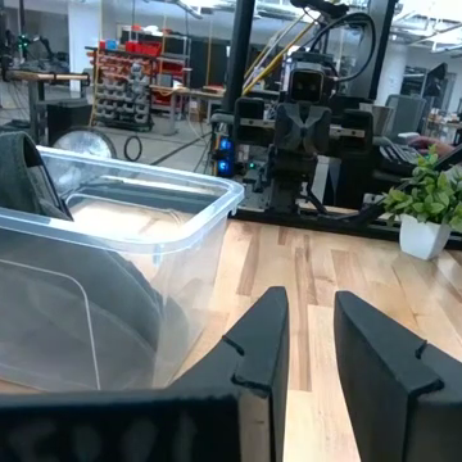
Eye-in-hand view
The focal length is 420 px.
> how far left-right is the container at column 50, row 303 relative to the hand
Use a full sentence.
The off-center distance of the container at column 50, row 303 from the gripper centerline is 7 inches to the left.
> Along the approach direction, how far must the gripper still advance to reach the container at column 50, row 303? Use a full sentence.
For the fingertips to be even with the container at column 50, row 303, the arm must advance 6 inches.
